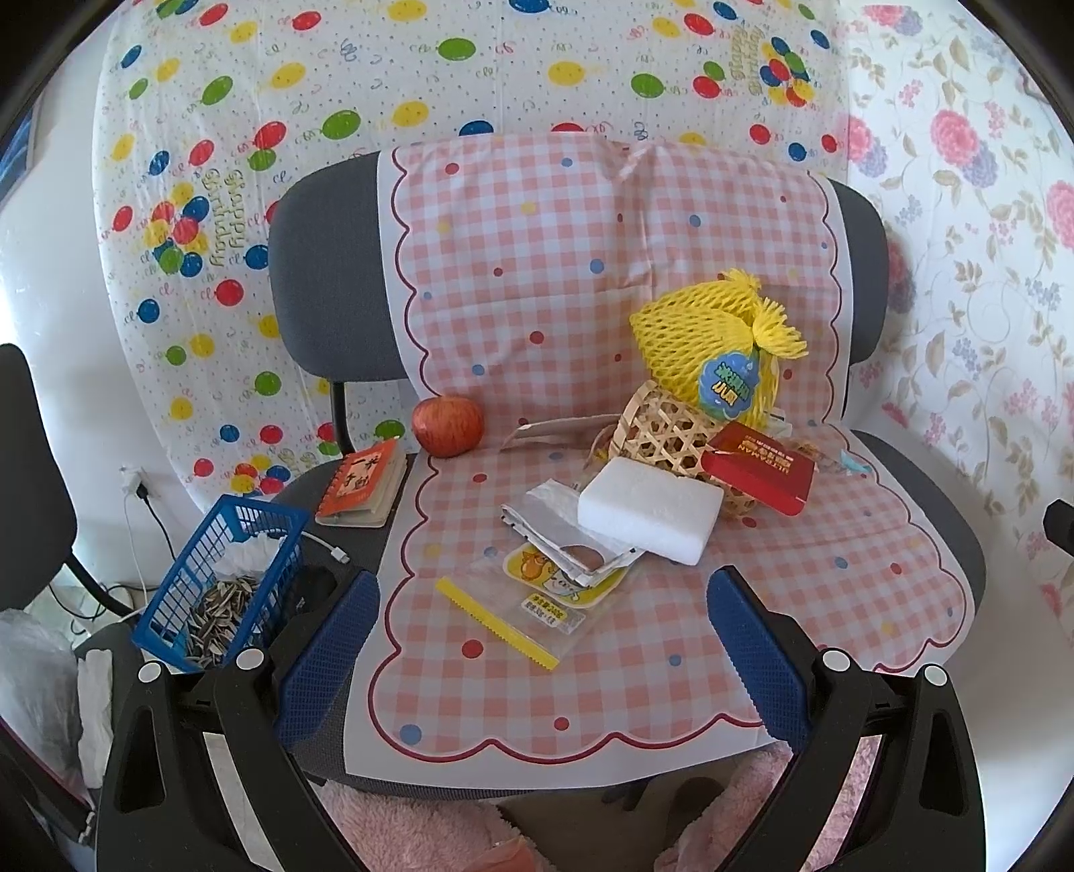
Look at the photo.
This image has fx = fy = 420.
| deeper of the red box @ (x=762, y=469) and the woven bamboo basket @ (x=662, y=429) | woven bamboo basket |
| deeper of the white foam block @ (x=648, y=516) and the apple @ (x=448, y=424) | apple |
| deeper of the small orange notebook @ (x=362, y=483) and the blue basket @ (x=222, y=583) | small orange notebook |
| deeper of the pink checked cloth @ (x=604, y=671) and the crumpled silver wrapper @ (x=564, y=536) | crumpled silver wrapper |
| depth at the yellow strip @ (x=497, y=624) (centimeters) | 25.8 |
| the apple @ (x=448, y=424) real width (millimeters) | 82 |
